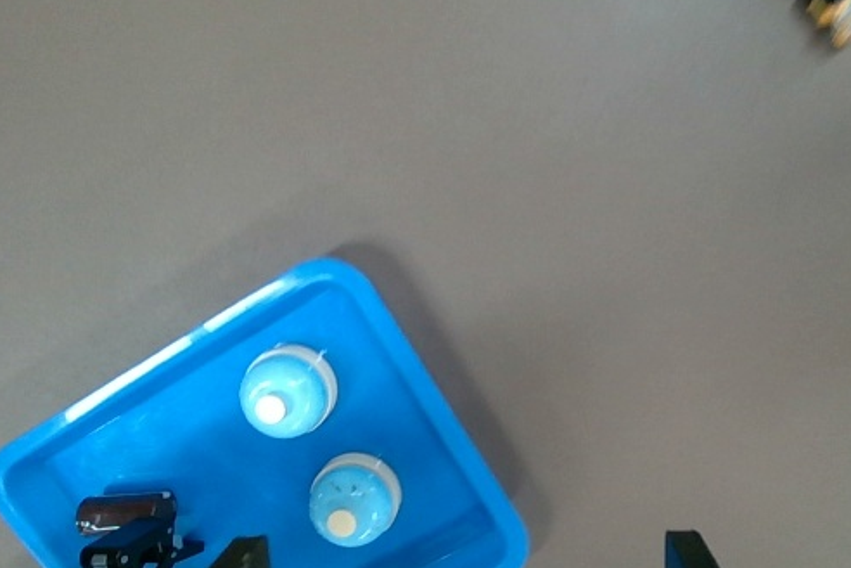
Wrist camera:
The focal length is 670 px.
Q1. Suppose you drive the end effector forward by 180mm. Would you still come up short of the blue tray at (x=165, y=428)? (yes/no)
A1. Yes

Q2. Relative to the TCP, is the blue tray at (x=165, y=428) off to the right? (yes/no)
A2. No

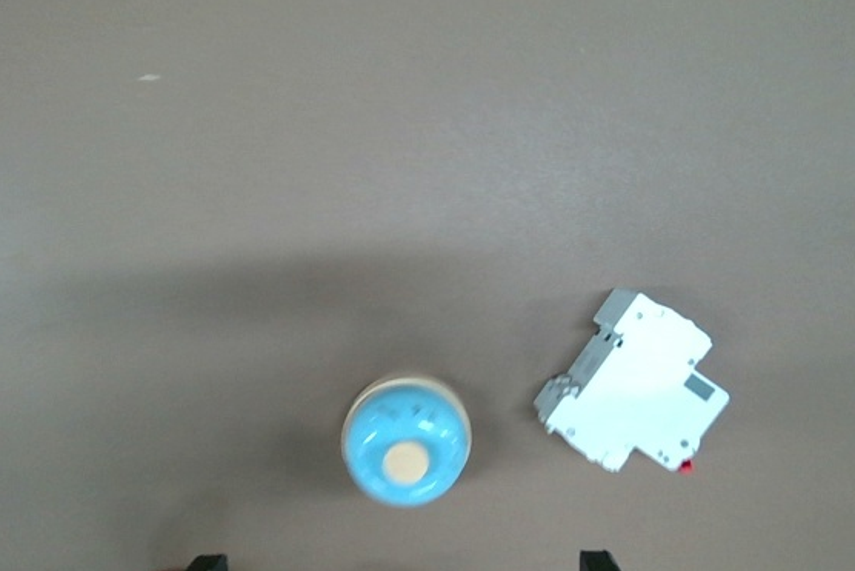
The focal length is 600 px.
Q3. Suppose you drive the end effector forward by 71mm. Would you still come up short of the white breaker at (x=632, y=393)? (yes/no)
A3. Yes

Q4. Relative to the TCP, is the white breaker at (x=632, y=393) off to the right? (yes/no)
A4. Yes

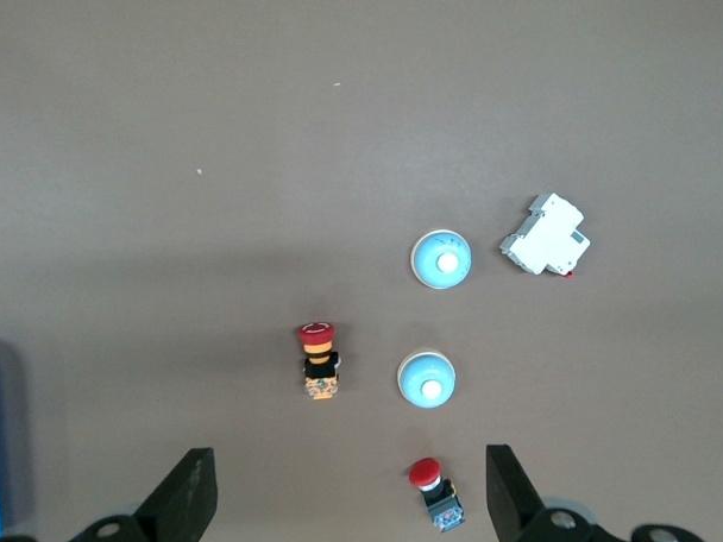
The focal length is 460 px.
Q5. Suppose you drive the end effector forward by 200mm. Would you still come up short of the white circuit breaker at (x=548, y=243)? (yes/no)
A5. Yes

Q6. Relative to the TCP, is the white circuit breaker at (x=548, y=243) off to the right? (yes/no)
A6. Yes

